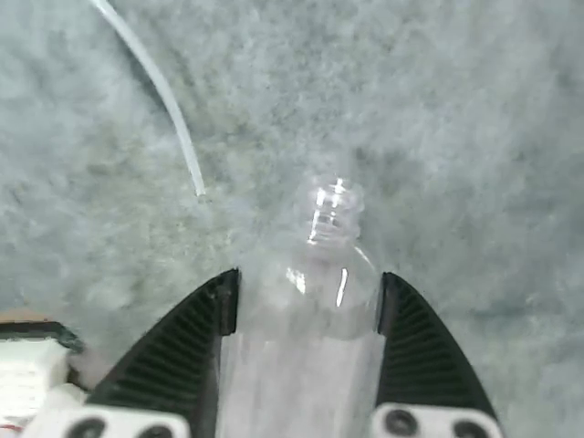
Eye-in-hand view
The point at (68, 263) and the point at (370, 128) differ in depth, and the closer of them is the point at (370, 128).
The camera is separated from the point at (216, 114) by 0.137 m.
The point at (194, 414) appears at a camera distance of 0.081 m.
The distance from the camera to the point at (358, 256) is 0.147 m.
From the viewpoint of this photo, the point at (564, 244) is 0.150 m away.
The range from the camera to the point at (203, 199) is 0.152 m.
